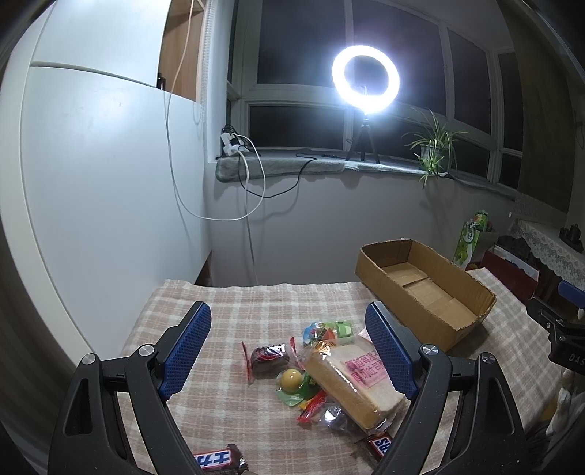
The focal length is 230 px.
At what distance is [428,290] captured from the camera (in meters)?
0.377

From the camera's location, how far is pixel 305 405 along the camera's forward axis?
0.638 ft

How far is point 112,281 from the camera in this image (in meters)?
0.239

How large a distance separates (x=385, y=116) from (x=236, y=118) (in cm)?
98.3

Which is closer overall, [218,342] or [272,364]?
[272,364]

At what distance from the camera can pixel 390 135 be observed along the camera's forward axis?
1307 millimetres

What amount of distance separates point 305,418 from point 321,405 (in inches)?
0.84

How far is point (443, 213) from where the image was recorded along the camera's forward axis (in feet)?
2.530

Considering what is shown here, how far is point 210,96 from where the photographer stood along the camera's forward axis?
23.39 inches

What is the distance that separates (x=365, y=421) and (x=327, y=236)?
26.46 inches

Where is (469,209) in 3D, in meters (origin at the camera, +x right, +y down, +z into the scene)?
(0.815, -0.149, 0.767)

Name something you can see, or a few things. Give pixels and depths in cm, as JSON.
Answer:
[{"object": "bagged toast loaf", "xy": [358, 380], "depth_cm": 17.2}, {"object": "white cabinet", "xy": [101, 189], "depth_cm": 21.4}, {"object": "dark wrapped cake", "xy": [268, 360], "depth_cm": 22.9}, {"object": "yellow jelly cup", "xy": [290, 380], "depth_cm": 21.6}]

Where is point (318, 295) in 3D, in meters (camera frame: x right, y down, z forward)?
(0.051, 0.090, 0.380)

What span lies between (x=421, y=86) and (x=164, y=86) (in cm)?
164.8

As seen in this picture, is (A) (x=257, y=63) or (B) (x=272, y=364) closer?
(B) (x=272, y=364)

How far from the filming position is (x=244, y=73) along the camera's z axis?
1075 millimetres

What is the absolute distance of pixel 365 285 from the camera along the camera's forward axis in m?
0.404

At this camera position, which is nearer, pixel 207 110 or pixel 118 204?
pixel 118 204
